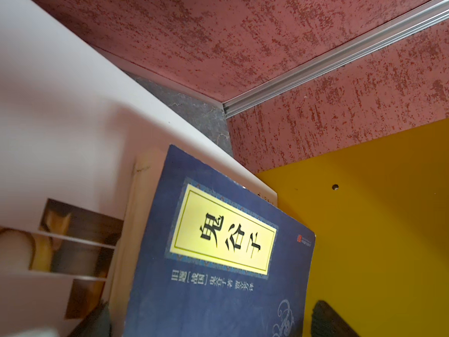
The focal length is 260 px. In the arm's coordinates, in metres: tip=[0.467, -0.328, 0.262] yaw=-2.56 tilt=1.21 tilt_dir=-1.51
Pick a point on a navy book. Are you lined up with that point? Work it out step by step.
Navy book: at (205, 320)
Where the gripper would land, going straight down: (163, 319)
Offset right in the picture ≈ 0.029 m
Offset up in the picture ≈ 0.000 m
Picture right, in the arm's axes = (cos(yaw), sin(yaw)) = (cos(-2.56), sin(-2.56)) = (-0.836, -0.549)
Picture up, in the arm's axes = (-sin(yaw), cos(yaw)) = (0.549, -0.836)
Move = offset right × picture right + offset up × picture up = 0.029 × (-0.836, -0.549) + 0.000 × (0.549, -0.836) = (-0.024, -0.016) m
Goal = tip + move = (0.467, -0.328) + (-0.024, -0.016) = (0.443, -0.344) m
Length of the move = √((-0.024)² + (-0.016)²) = 0.029 m
Lined up (within 0.02 m)? 0.029 ≥ 0.02, so no
